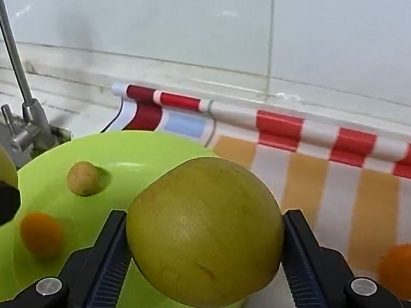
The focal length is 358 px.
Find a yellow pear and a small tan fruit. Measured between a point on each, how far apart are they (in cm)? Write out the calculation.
Yellow pear: pixel (206, 233), depth ≈ 9.4 cm
Small tan fruit: pixel (83, 178), depth ≈ 27.7 cm
Offset in the image plane ≈ 10.1 cm
Depth offset = 27.7 - 9.4 = 18.3 cm
Straight-line distance = sqrt(offset in the image plane^2 + depth offset^2) = sqrt(10.1^2 + 18.3^2) = 20.9 cm
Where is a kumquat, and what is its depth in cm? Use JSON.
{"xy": [41, 233], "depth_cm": 22.5}
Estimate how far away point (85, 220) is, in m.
0.27
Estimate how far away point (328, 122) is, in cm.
30.1
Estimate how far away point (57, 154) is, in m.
0.31
